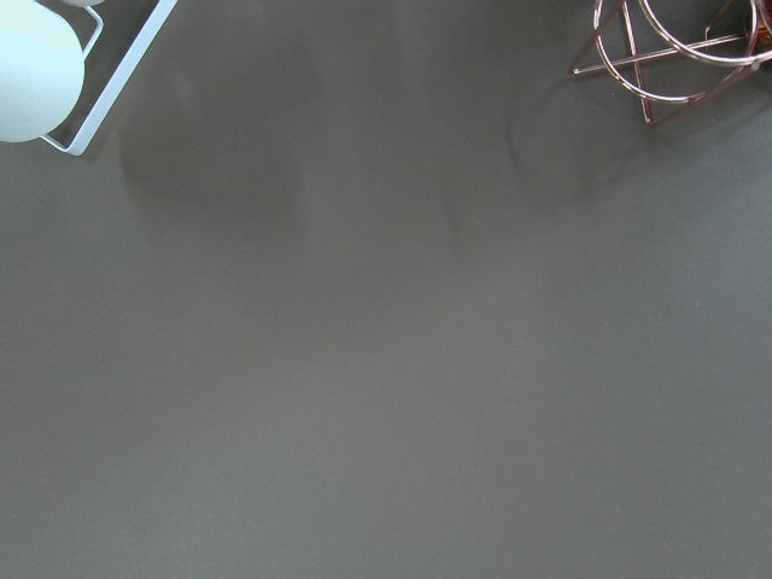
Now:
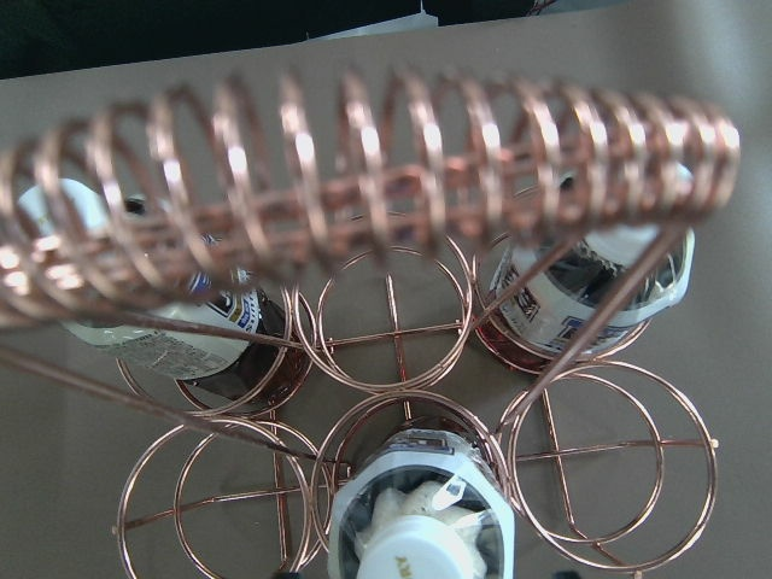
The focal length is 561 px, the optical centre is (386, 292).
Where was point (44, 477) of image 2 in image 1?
[382, 76]
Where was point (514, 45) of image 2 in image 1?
out of view
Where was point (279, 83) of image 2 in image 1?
out of view
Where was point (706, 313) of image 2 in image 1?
out of view
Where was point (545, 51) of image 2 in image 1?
out of view
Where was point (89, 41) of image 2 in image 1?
out of view
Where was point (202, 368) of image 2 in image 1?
out of view
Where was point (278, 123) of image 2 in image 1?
out of view
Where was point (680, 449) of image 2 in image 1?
out of view
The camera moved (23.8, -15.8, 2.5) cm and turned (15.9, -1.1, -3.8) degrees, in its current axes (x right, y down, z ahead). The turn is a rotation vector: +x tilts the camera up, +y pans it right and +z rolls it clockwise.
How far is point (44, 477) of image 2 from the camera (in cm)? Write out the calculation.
In image 1: (382, 76)
Lens distortion: small
Corrected for the turn = (382, 76) rotated by (-15.9, 1.1, 3.8) degrees = (401, 242)
Shift in x = 401 - 44 = 357 px
Pixels from centre = 401 - 386 = 15 px
Depth = (focal length × move right - pixels from centre × move ahead) / shift = (561 × 23.8 - 15 × 2.5) / 357 = (13351.8 - 37.5) / 357 = 13314.3 / 357 = 37.3 cm
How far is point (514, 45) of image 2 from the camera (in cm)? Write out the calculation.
In image 1: out of view, so can't triangulate
Depth ≈ 42.6 cm
